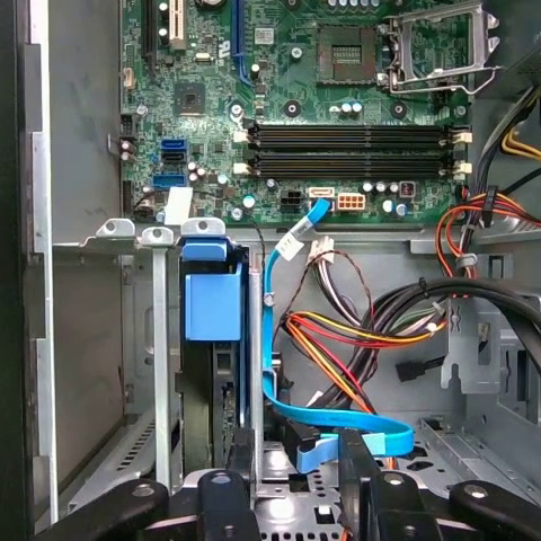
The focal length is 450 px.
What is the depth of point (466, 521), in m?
0.102
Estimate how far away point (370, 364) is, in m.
0.270
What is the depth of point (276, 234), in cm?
32.2
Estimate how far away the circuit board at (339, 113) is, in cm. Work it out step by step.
True size ≈ 23.9 cm
Endpoints: (122, 113), (467, 113)
Apparent size = 467 - 122 = 345 px
Distance = focal length × true size / apparent size = 450 × 23.9 / 345 = 31.2 cm
